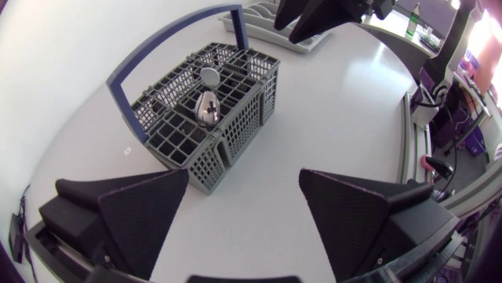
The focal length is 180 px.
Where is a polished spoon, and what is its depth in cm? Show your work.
Location: (205, 106)
Opposite edges: (207, 91), (207, 125)
Apparent span = 125 - 91 = 34 px
True span: about 3.7 cm
Distance = focal length * true span / apparent span = 180 * 3.7 / 34 = 19.6 cm
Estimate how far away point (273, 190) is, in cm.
26.6
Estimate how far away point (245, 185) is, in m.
0.27
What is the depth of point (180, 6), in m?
0.62
